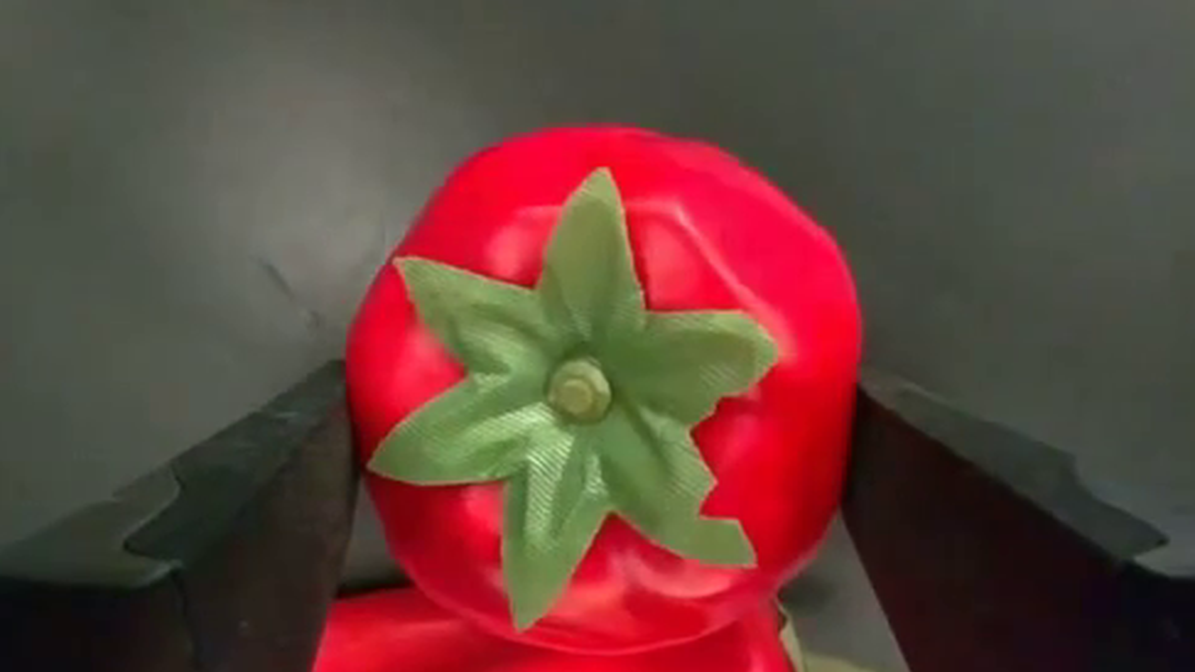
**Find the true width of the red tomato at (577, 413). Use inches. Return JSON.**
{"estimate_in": 2.4}

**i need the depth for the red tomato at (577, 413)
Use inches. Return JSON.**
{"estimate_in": 3.5}

